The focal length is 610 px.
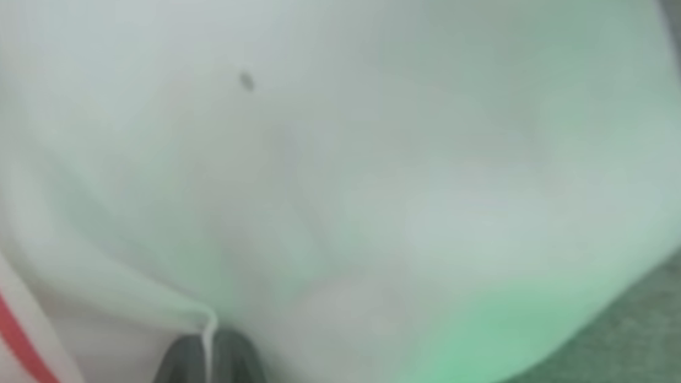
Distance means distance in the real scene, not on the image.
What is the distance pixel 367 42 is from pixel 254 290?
4.4 centimetres

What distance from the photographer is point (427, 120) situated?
0.102m

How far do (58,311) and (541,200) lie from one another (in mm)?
80

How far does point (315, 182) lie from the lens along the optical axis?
0.101 metres

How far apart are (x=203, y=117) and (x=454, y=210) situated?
0.043m

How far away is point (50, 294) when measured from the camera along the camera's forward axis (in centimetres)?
9.6

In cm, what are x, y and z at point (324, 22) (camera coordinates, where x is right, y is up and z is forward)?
(-0.3, 2.7, 10.1)

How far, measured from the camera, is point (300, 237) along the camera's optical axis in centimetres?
10.1

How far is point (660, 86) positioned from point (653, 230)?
0.021 meters

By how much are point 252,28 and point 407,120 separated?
0.029 metres

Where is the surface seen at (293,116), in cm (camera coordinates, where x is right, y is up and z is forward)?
(-0.8, 1.2, 10.1)

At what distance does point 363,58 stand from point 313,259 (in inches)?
1.30

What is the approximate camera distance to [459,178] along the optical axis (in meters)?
0.101

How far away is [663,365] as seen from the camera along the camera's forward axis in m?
0.104

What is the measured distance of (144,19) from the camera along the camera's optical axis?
9.9 centimetres

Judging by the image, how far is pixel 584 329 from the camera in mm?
105

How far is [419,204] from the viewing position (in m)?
0.101

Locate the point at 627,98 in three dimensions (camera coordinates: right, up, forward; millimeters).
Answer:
(41, 13, 103)
